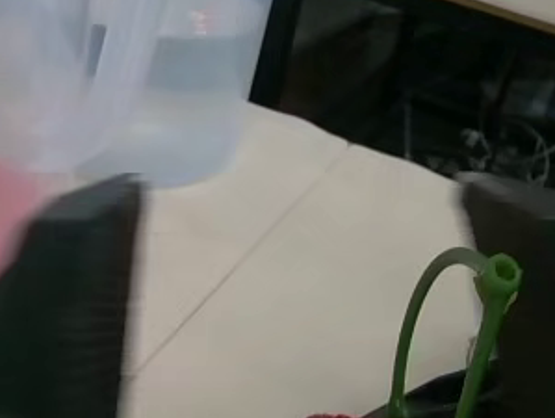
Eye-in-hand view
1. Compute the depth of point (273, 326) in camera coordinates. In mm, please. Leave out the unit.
436
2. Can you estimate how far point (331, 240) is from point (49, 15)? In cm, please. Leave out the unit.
29.7
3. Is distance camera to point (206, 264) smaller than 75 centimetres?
Yes
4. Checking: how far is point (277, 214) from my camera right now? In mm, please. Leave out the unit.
535
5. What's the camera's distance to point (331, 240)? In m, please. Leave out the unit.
0.521
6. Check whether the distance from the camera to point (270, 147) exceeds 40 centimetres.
Yes
